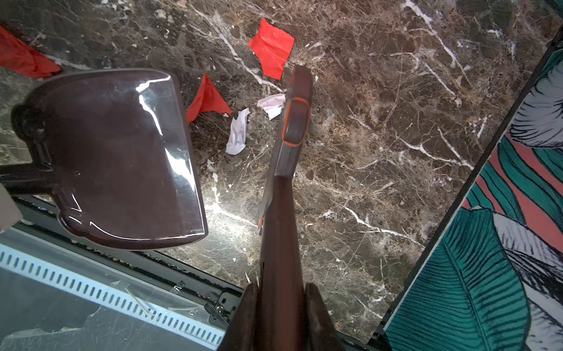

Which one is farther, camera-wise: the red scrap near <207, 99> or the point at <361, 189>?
the point at <361, 189>

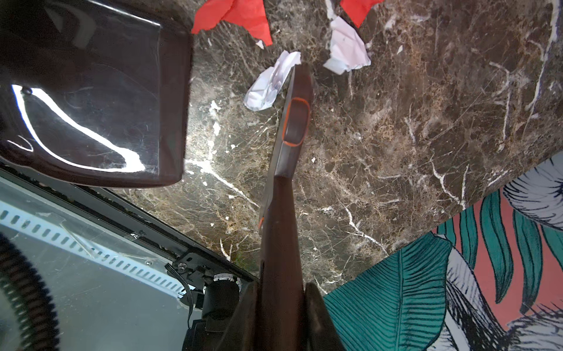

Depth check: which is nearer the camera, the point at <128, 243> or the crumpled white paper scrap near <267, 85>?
the crumpled white paper scrap near <267, 85>

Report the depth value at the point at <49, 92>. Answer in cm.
19.3 centimetres

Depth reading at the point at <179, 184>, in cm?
27.2 centimetres

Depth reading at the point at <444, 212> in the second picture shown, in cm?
40.1 centimetres

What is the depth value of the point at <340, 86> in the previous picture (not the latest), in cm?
34.1 centimetres

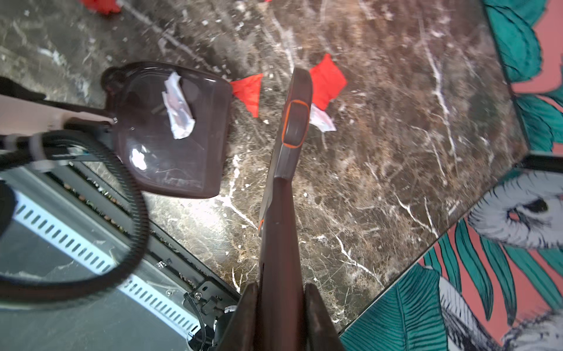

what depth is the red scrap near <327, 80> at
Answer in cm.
34.4 centimetres

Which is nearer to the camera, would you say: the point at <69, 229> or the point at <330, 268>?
the point at <69, 229>

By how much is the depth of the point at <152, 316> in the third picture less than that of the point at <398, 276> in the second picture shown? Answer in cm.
10.2 centimetres

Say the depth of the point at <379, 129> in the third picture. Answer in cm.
39.1 centimetres

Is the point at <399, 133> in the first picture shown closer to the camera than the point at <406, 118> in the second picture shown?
no

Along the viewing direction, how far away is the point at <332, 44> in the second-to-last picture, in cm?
21.7 centimetres

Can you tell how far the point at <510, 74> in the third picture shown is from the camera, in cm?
42.5 centimetres

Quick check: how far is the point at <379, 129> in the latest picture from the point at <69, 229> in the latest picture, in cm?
56.7 centimetres

